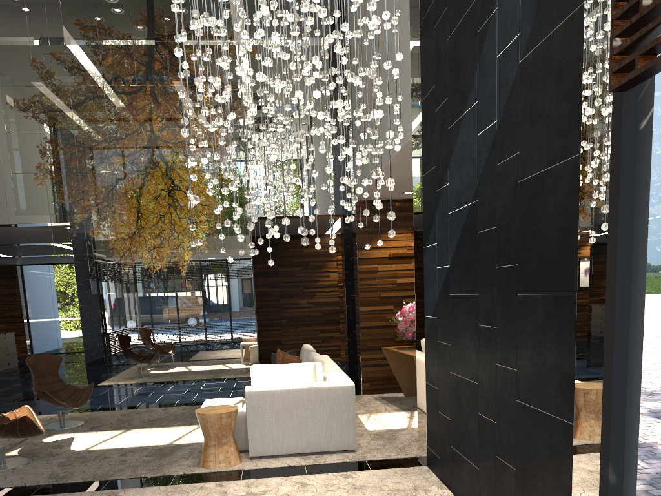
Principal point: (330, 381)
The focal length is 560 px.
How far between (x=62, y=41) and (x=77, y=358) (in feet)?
30.4

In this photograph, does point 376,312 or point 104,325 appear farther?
point 104,325

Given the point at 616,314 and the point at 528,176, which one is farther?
the point at 528,176

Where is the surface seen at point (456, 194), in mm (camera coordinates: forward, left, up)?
(3712, -837, 1247)

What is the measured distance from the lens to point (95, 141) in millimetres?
7782

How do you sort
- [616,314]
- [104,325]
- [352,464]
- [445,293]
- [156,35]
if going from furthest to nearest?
[104,325] > [156,35] > [352,464] > [445,293] > [616,314]

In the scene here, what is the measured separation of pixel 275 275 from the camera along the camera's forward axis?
12.1m

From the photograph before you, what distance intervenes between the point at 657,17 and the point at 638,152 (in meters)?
0.40

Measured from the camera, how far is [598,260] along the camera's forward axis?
2155 millimetres

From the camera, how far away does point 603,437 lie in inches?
82.1

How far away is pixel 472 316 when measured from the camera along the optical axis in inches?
140

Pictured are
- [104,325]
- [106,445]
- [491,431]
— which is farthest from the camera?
[104,325]

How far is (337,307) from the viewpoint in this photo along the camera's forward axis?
12.3 metres

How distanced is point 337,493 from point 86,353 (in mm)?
6436

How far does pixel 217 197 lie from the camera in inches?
318

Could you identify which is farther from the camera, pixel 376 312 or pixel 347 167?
pixel 376 312

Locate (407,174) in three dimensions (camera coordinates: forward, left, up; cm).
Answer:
(621, -86, 232)

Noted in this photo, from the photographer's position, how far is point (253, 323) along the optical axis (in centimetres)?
931

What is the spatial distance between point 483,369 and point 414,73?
8.81ft

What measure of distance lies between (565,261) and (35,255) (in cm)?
1477

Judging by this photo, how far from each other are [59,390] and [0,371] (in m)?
7.90

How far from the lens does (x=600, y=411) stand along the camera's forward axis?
2.20 meters

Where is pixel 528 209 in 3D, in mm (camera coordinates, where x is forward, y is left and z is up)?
(2705, -961, 836)
